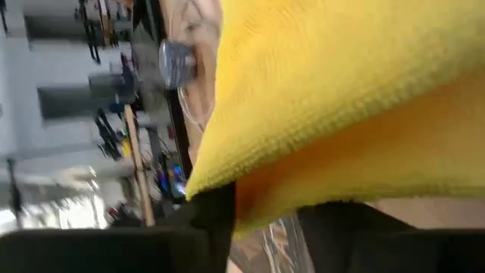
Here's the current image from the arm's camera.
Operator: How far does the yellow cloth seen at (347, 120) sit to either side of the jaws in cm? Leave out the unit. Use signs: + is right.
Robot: 2.2
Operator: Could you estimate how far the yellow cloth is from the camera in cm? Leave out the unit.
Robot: 7.6
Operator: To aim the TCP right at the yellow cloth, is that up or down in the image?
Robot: up
